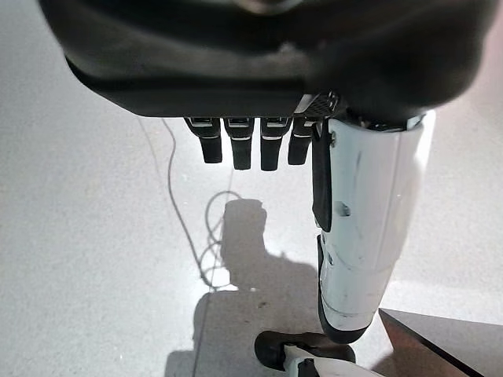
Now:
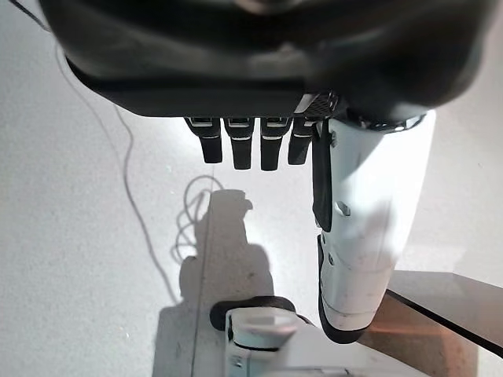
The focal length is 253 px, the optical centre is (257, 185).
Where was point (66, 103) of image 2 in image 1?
[93, 106]
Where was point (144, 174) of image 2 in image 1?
[159, 181]
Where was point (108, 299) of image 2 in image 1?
[106, 313]
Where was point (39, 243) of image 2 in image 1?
[46, 244]
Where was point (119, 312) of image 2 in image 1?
[114, 330]
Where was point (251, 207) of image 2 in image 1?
[268, 226]
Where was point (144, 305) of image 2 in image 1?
[141, 325]
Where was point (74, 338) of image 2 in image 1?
[64, 353]
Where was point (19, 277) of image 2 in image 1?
[21, 278]
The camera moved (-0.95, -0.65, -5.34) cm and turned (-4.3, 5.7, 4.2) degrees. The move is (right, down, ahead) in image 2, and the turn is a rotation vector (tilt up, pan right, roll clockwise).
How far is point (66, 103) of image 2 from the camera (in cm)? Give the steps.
Match in image 1: (93, 106)
Lens distortion: small
Corrected for the turn = (93, 106) rotated by (4.3, -5.7, -4.2) degrees = (43, 92)
Parallax in x = 43 - 66 = -23 px
Pixels from centre = 43 - 257 = -214 px
Depth = (focal length × move right - pixels from centre × move ahead) / parallax = (253 × (-0.95) - (-214) × (-5.34)) / (-23) = (-240.35 - 1142.76) / (-23) = -1383.11 / (-23) = 60.1 cm
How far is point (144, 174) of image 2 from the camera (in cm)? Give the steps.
Match in image 1: (159, 181)
Lens distortion: small
Corrected for the turn = (159, 181) rotated by (4.3, -5.7, -4.2) degrees = (128, 170)
Parallax in x = 128 - 144 = -16 px
Pixels from centre = 128 - 257 = -129 px
Depth = (focal length × move right - pixels from centre × move ahead) / parallax = (253 × (-0.95) - (-129) × (-5.34)) / (-16) = (-240.35 - 688.86) / (-16) = -929.21 / (-16) = 58.1 cm
